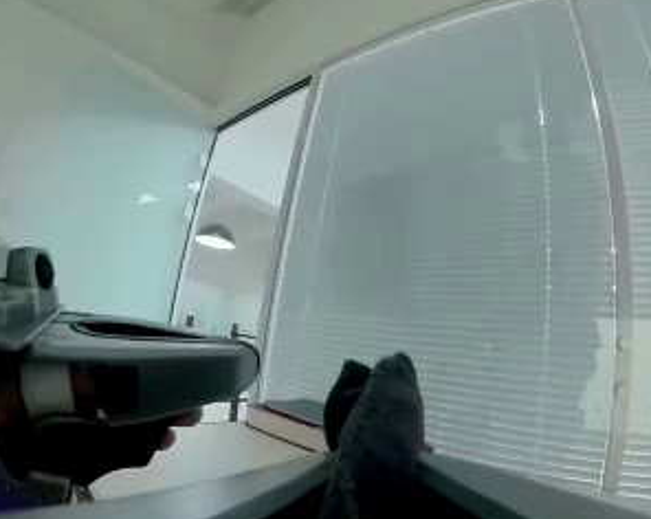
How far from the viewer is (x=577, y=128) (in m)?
0.689

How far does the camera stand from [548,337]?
2.019ft

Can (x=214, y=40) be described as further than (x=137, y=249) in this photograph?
Yes

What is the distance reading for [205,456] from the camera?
524 mm

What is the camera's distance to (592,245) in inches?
23.70

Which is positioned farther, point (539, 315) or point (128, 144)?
point (128, 144)

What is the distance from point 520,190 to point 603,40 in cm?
57.5

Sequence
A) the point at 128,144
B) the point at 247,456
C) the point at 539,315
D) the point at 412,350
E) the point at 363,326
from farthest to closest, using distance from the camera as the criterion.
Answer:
the point at 128,144
the point at 363,326
the point at 412,350
the point at 539,315
the point at 247,456

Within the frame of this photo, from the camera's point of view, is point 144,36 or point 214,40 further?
point 214,40

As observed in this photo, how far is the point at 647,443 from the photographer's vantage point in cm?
40.6

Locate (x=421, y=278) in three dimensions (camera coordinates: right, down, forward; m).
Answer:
(0.259, 0.049, 0.875)

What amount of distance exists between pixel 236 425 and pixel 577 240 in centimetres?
91.9

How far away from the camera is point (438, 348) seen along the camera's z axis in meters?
0.783

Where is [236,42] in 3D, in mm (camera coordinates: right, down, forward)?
(-703, -1617, 2303)

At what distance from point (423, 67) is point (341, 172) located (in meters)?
0.492

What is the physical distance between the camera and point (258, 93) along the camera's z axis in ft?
5.952

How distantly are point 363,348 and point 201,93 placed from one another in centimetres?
201.0

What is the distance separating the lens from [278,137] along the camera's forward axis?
5.511ft

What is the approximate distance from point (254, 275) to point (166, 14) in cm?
183.1

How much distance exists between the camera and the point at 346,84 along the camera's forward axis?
1.351 metres

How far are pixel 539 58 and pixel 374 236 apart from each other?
76.4 cm

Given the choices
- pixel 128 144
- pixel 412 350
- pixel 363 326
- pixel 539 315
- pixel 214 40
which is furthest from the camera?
pixel 214 40

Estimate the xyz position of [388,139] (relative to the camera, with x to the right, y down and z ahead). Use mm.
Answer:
(205, -414, 1100)
